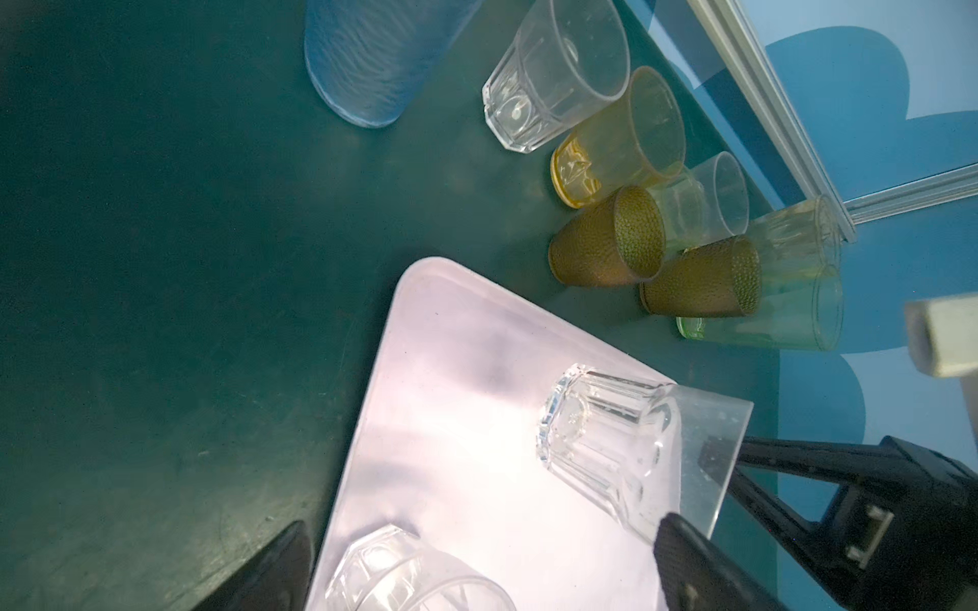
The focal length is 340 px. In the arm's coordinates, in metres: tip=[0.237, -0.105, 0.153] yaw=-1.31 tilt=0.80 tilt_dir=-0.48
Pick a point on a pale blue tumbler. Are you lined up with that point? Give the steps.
Pale blue tumbler: at (375, 43)
Going straight down, the gripper lands at: (349, 445)
Gap right in the picture ~ -0.011 m, ignoring height (the point only appears right of the landing spot because of the viewpoint)
Gap up in the picture ~ 0.189 m
Picture right, in the arm's axes = (cos(yaw), sin(yaw)) = (cos(-1.31), sin(-1.31)) = (0.258, -0.966)
Picture up, in the arm's axes = (-sin(yaw), cos(yaw)) = (0.966, 0.258)
Move = gap right * picture right + gap up * picture up = -0.011 * (0.258, -0.966) + 0.189 * (0.966, 0.258) = (0.180, 0.059) m
Goal = tip + move = (0.237, -0.105) + (0.180, 0.059) = (0.417, -0.046) m
Length of the move = sqrt(0.180**2 + 0.059**2) = 0.189 m
Lined up (within 0.02 m)? 0.189 >= 0.02, so no
